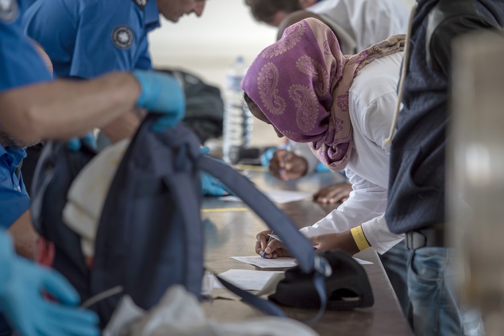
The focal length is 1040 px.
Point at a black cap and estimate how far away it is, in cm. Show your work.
Pixel: (336, 285)
Edge pixels: (269, 296), (368, 280)
Apparent span = √((368 − 269)² + (296 − 280)²) = 100 px
Real span ≈ 17.9 cm
Depth = focal length × real span / apparent span = 1040 × 17.9 / 100 = 186.2 cm
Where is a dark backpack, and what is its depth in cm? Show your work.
Pixel: (150, 221)
Edge pixels: (31, 205), (328, 264)
Apparent span = √((328 − 31)² + (264 − 205)²) = 303 px
Real span ≈ 45.8 cm
Depth = focal length × real span / apparent span = 1040 × 45.8 / 303 = 157.2 cm
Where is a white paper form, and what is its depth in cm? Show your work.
Pixel: (279, 261)
Edge pixels: (231, 257), (371, 262)
Apparent span = √((371 − 231)² + (262 − 257)²) = 140 px
Real span ≈ 29.8 cm
Depth = focal length × real span / apparent span = 1040 × 29.8 / 140 = 221.4 cm
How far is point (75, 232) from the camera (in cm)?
160.6
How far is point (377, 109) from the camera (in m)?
2.265
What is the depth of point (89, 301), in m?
1.578
